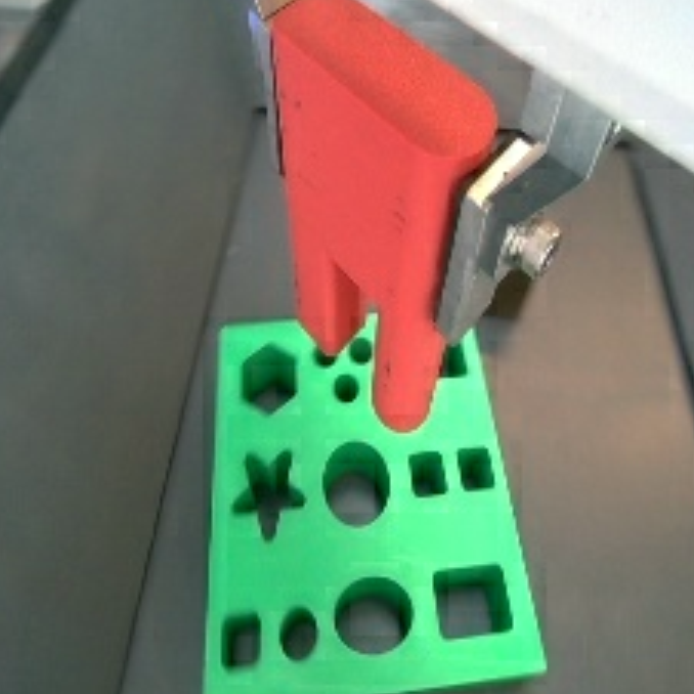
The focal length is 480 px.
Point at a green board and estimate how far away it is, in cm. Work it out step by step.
Location: (354, 557)
Edge pixels: (214, 517), (512, 509)
Apparent size = sqrt((512 - 214)**2 + (517 - 509)**2) = 298 px
Actual size ~ 22.7 cm
Distance from the camera = focal length * actual size / apparent size = 480 * 22.7 / 298 = 36.6 cm
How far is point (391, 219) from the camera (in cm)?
12.9
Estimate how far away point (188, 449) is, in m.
0.439
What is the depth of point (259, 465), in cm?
39.2
